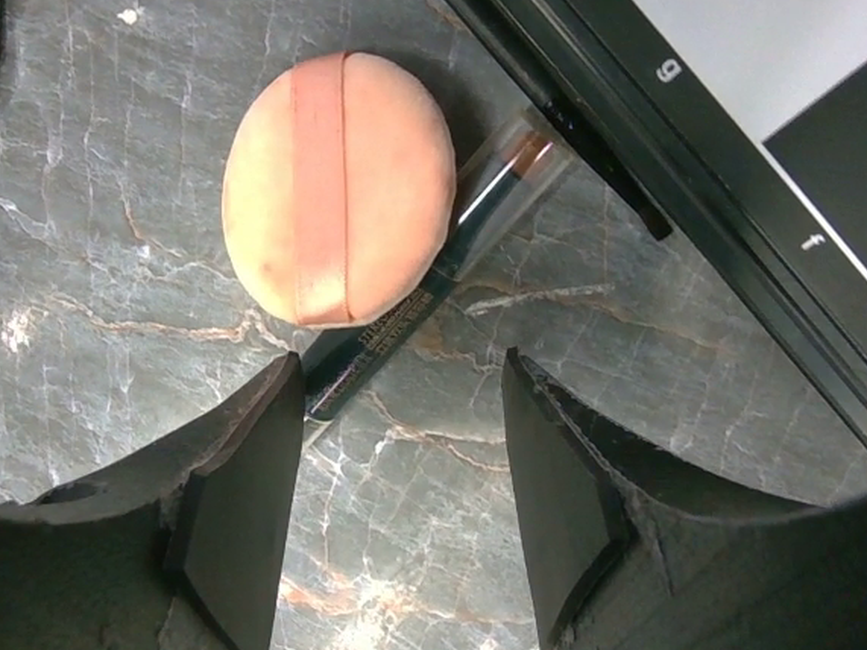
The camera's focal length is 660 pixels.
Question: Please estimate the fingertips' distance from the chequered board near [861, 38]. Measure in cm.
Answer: I'd put it at 10cm.

